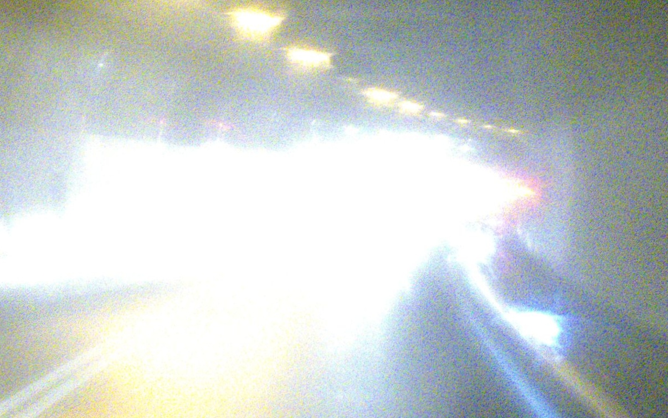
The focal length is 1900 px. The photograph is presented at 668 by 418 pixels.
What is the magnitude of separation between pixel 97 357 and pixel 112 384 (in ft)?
9.64

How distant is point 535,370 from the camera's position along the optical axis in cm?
1560

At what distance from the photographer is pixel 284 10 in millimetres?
38367

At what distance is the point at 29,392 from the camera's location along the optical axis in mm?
13263

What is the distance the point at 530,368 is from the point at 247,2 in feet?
67.0

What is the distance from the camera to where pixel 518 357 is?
16.6m

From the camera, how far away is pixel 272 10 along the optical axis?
3836cm

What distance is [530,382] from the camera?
47.9 ft

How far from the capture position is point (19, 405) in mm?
12571

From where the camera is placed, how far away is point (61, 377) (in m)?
14.4

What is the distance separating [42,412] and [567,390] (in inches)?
158

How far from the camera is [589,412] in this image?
11565 millimetres

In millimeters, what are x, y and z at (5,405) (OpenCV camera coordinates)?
(-2171, 1290, 12544)

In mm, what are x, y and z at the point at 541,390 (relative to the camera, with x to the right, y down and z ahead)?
(1525, 1327, 13970)

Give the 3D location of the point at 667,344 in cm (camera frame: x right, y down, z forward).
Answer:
(279, 113, 1592)
